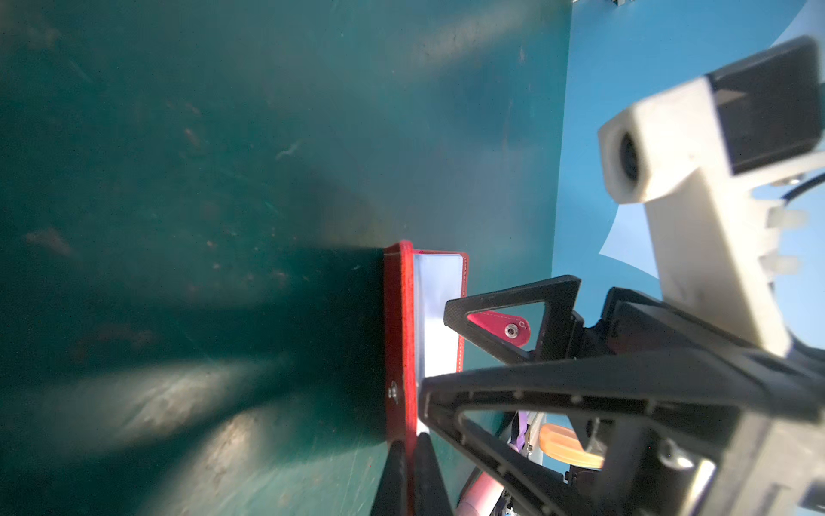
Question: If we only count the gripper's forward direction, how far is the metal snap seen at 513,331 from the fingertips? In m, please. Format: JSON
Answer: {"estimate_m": 0.084}

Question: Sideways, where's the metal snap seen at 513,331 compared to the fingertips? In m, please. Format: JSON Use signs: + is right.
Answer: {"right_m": 0.066}

